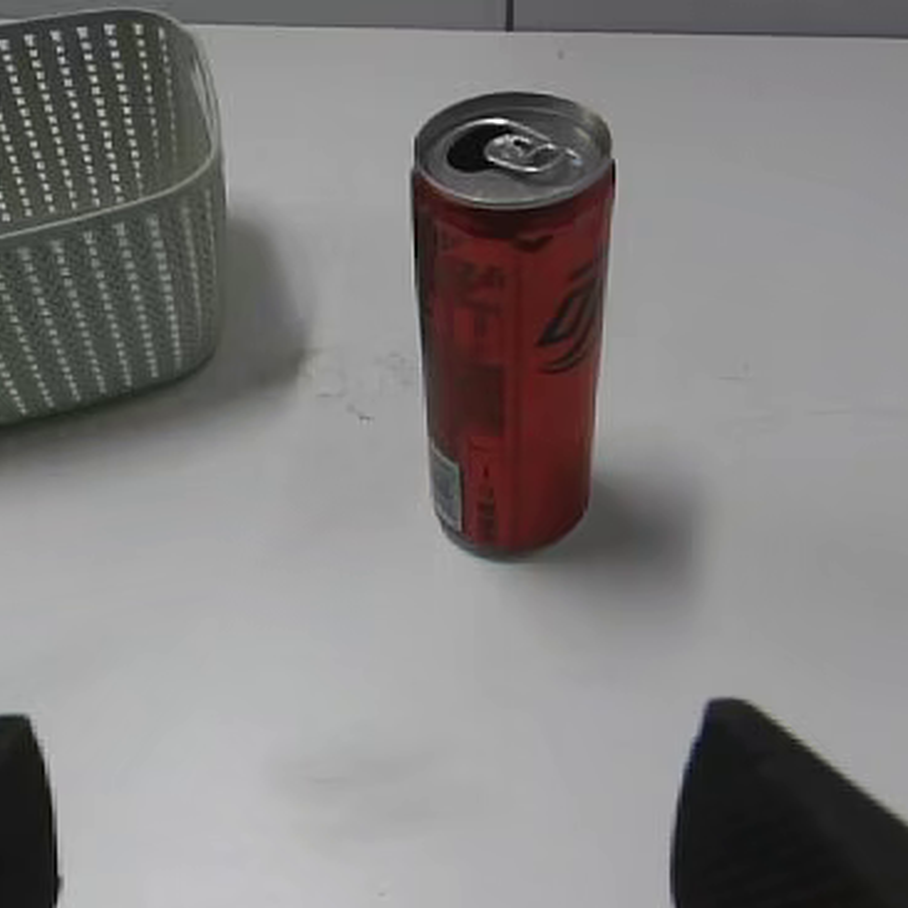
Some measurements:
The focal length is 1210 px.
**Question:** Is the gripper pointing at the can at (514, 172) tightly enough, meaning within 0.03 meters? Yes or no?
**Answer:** No

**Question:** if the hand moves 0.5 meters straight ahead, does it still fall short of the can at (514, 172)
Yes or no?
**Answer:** No

